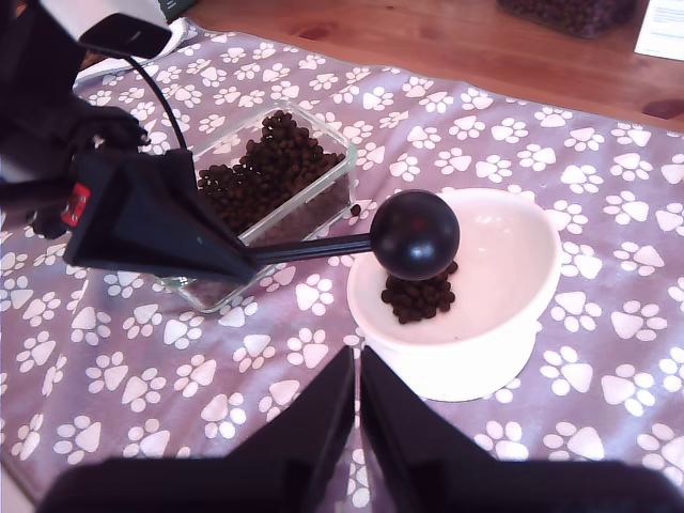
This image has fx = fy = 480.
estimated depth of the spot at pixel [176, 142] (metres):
0.52
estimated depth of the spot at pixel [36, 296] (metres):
0.42
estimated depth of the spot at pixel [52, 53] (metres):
0.22
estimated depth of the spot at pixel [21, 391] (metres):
0.37
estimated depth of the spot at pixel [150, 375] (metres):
0.36
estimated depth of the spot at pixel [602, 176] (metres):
0.40
